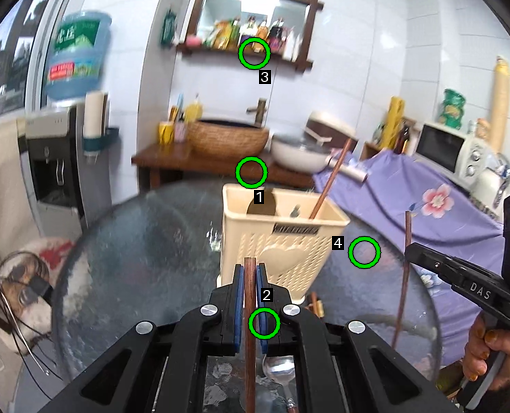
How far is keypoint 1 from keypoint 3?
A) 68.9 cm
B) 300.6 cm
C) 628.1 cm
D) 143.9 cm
A) 68.9 cm
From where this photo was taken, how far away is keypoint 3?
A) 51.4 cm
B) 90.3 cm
B) 90.3 cm
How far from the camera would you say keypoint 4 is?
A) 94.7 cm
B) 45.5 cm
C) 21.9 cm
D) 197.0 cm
B) 45.5 cm
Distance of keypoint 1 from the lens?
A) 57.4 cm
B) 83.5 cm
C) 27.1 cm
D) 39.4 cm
B) 83.5 cm
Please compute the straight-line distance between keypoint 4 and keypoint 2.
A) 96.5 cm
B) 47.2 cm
B) 47.2 cm
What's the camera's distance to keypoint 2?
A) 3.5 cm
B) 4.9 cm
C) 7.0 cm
C) 7.0 cm
